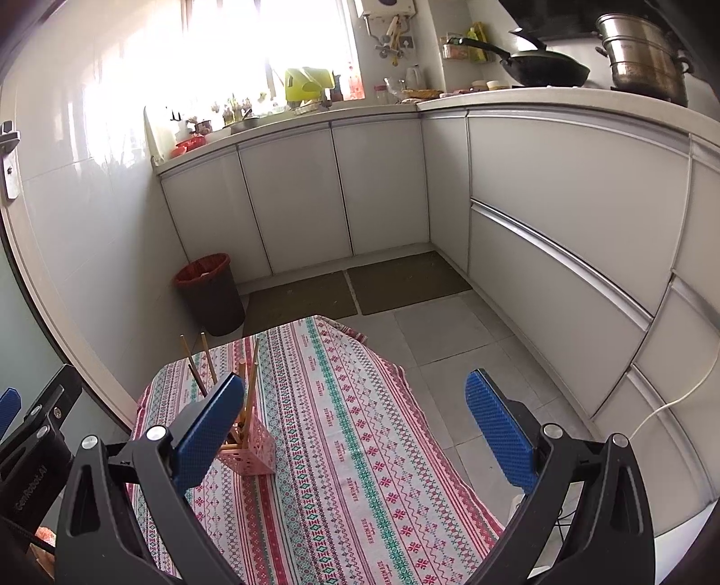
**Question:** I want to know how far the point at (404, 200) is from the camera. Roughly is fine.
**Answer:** From where the picture was taken, the point at (404, 200) is about 48 inches away.

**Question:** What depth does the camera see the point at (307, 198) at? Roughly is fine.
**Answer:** From the lens, the point at (307, 198) is about 45 inches away.

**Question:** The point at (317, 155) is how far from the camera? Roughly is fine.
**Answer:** Relative to the camera, the point at (317, 155) sits at a depth of 41 inches.

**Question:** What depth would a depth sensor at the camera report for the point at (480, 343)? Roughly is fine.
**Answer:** Relative to the camera, the point at (480, 343) sits at a depth of 34 inches.

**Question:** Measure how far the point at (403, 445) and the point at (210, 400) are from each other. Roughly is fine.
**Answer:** The distance separating the point at (403, 445) and the point at (210, 400) is roughly 15 inches.

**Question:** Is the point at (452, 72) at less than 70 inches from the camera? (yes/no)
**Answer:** yes

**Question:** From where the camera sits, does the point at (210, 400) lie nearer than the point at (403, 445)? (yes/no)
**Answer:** yes

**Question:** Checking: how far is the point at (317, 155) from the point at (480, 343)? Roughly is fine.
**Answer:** Straight-line distance, the point at (317, 155) to the point at (480, 343): 38 inches.

